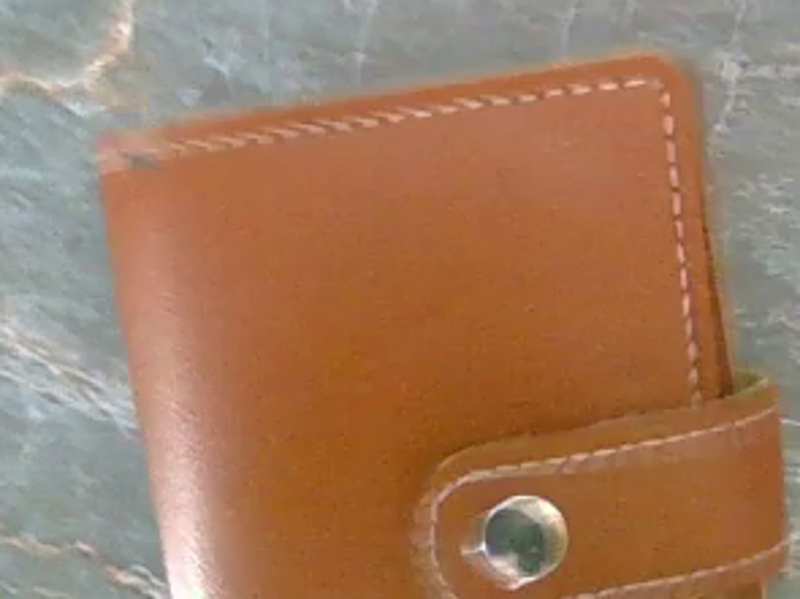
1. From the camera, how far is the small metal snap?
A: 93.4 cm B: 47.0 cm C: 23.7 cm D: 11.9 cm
D
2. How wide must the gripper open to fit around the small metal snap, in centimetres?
1.1 cm.
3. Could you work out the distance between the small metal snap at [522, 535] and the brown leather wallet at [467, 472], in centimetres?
0.9 cm.
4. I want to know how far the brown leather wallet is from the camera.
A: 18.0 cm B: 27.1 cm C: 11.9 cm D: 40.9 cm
C
